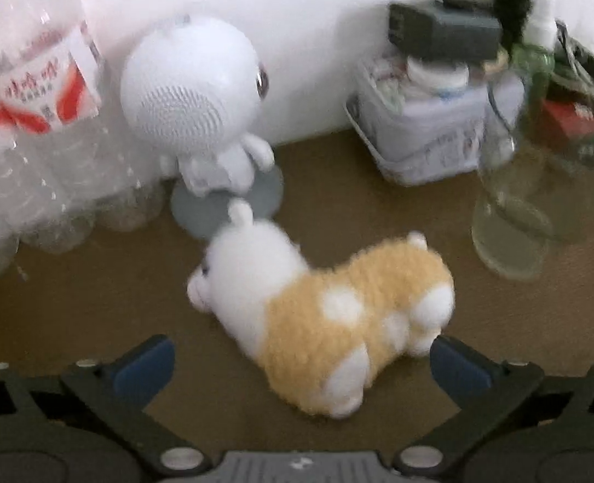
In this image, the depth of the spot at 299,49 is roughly 0.261m.
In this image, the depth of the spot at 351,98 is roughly 0.303m.
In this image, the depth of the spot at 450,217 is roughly 0.262m.
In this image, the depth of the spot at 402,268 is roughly 0.183m.
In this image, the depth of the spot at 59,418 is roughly 0.082m.
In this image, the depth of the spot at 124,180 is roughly 0.254m.
